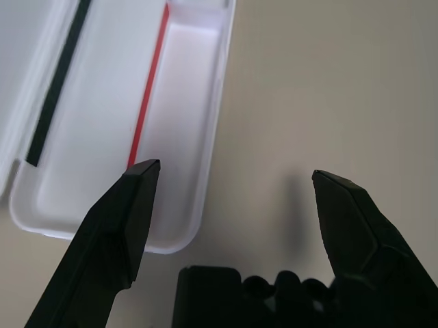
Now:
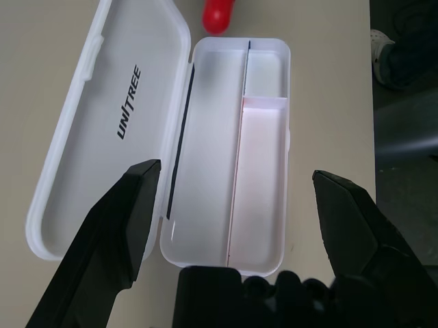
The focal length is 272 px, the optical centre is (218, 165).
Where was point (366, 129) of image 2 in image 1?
out of view
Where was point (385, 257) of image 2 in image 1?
on the gripper
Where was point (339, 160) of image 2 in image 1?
[418, 217]
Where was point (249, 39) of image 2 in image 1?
out of view
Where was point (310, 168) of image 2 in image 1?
hidden
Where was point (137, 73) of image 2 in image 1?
out of view
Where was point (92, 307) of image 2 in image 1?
on the gripper
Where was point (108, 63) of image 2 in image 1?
out of view
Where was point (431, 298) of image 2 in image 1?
on the gripper
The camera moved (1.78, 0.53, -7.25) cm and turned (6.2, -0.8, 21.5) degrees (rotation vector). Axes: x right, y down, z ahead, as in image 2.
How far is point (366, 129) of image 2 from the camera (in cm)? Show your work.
Match in image 1: out of view, so can't triangulate
Depth by eye ≈ 21.3 cm
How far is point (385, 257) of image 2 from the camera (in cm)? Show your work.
Match in image 1: it moves with the camera, so can't triangulate
Depth by eye ≈ 7.3 cm
